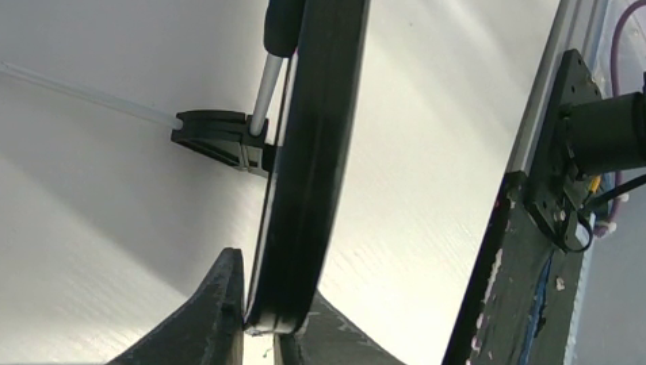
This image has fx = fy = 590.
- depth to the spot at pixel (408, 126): 384 millimeters
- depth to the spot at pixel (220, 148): 259 millimeters
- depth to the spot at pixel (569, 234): 504 millimeters
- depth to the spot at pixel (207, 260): 258 millimeters
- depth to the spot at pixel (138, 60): 247 millimeters
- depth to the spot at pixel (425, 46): 412 millimeters
